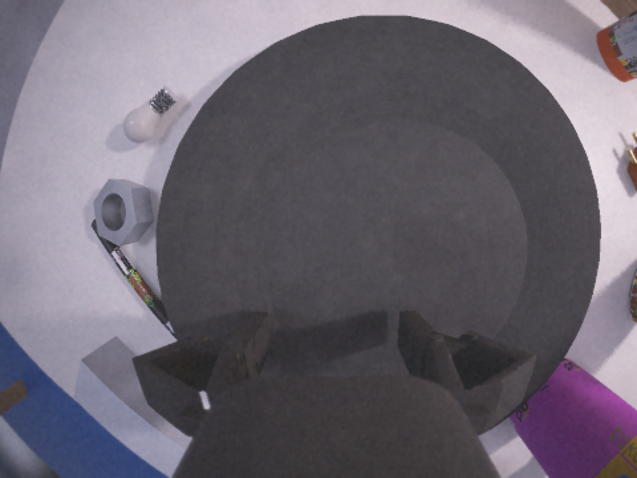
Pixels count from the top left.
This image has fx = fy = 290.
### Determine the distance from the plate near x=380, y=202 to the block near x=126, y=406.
18.2 cm

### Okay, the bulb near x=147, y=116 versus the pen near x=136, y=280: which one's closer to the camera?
the bulb

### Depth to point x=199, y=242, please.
12.9 cm

